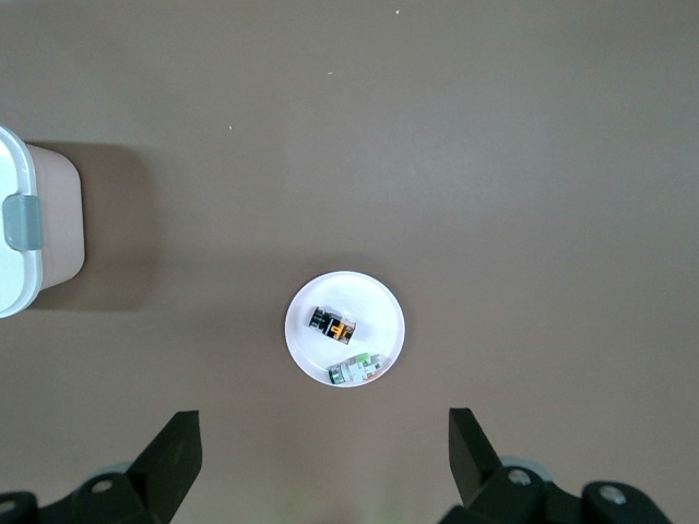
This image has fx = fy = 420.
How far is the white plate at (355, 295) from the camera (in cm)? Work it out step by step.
True span ≈ 18.3 cm
Opposite edges: (303, 370), (386, 287)
Apparent span = √((386 − 303)² + (370 − 287)²) = 117 px
Depth = focal length × true span ÷ apparent span = 420 × 18.3 ÷ 117 = 65.7 cm
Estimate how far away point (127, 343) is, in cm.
67.3
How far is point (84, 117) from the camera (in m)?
0.625
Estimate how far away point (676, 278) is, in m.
0.653
